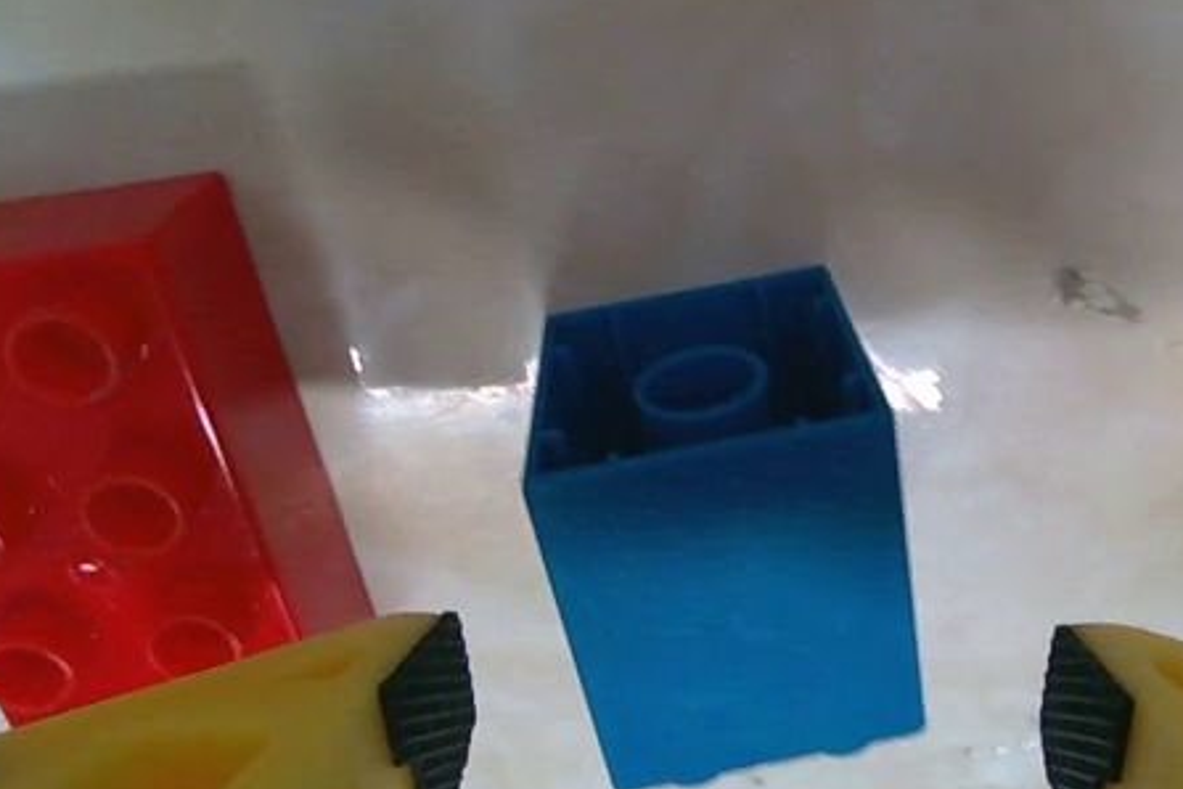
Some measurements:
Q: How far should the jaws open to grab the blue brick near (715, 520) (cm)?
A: Roughly 3.1 cm
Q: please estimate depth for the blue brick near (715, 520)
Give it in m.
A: Roughly 0.089 m
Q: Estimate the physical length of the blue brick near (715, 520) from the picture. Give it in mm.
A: Roughly 48 mm
